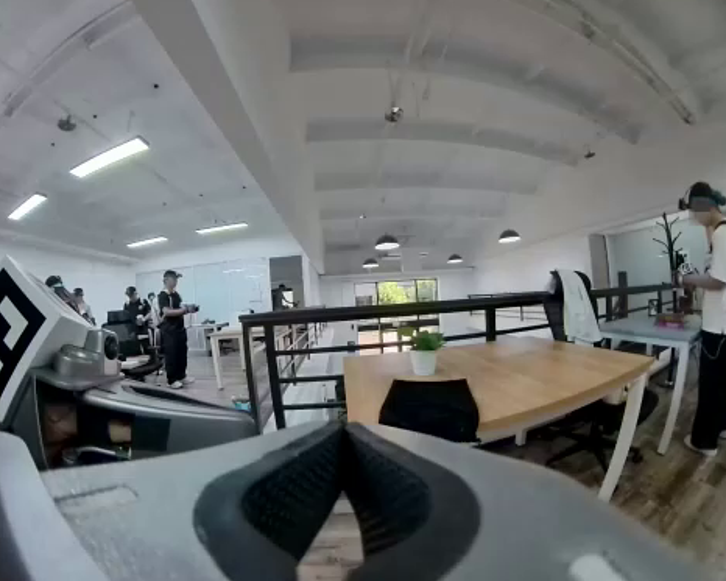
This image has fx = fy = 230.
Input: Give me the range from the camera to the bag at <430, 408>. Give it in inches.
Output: 22.0 in, roughly.
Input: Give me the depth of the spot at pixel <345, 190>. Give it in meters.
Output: Looks like 4.854 m.
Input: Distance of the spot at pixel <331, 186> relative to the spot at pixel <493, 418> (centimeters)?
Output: Around 485.6 cm.
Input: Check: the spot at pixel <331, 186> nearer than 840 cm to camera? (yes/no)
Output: Yes
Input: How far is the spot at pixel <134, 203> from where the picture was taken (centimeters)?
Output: The spot at pixel <134, 203> sits about 357.7 cm away.
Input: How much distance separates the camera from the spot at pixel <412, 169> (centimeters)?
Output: Roughly 441.8 cm from the viewpoint.
